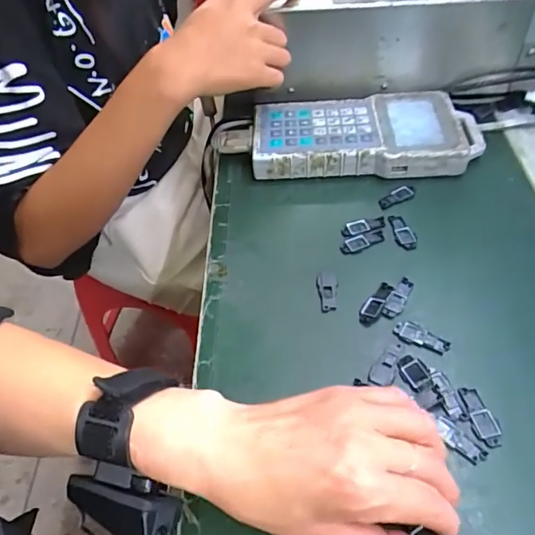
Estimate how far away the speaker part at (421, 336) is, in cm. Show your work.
Endpoints: (394, 326), (449, 348)
Real span ≈ 4.4 cm
Span in the image = √((449 − 394)² + (348 − 326)²) = 59 px
Focal length ≈ 490 px
Depth = focal length × real span / span in the image = 490 × 4.4 / 59 = 36.5 cm
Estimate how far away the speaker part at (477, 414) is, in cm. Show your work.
Endpoints: (460, 388), (498, 446)
Real span ≈ 4.5 cm
Span in the image = √((498 − 460)² + (446 − 388)²) = 69 px
Depth = focal length × real span / span in the image = 490 × 4.5 / 69 = 32.0 cm
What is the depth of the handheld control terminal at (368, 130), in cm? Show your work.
Endpoints: (252, 143), (481, 131)
Real span ≈ 23.4 cm
Span in the image = √((481 − 252)² + (143 − 131)²) = 229 px
Depth = focal length × real span / span in the image = 490 × 23.4 / 229 = 50.1 cm
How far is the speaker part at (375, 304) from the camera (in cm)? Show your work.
Endpoints: (386, 283), (363, 324)
Real span ≈ 3.7 cm
Span in the image = √((386 − 363)² + (324 − 283)²) = 47 px
Depth = focal length × real span / span in the image = 490 × 3.7 / 47 = 38.6 cm
